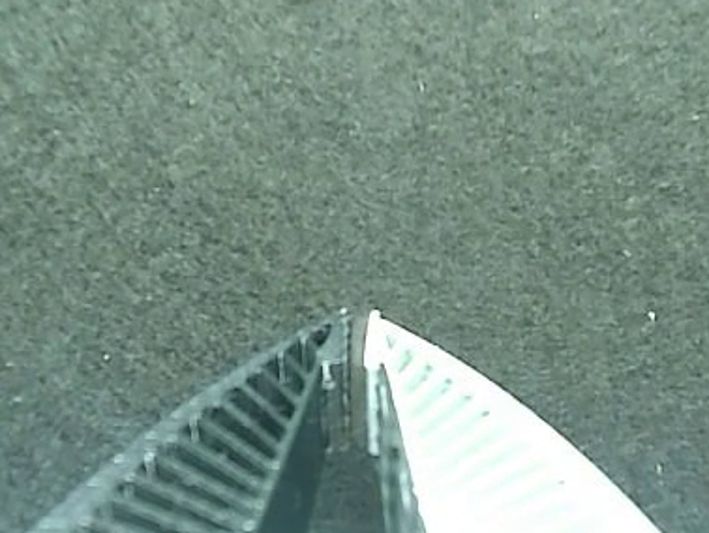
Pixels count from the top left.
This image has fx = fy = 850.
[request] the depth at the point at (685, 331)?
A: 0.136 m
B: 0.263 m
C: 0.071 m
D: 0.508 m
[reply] A
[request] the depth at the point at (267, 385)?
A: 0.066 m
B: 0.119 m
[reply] B
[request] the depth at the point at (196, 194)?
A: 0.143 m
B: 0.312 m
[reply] A
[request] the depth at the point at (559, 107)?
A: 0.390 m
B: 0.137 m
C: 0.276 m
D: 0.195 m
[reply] B
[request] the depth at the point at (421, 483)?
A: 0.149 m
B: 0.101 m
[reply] B
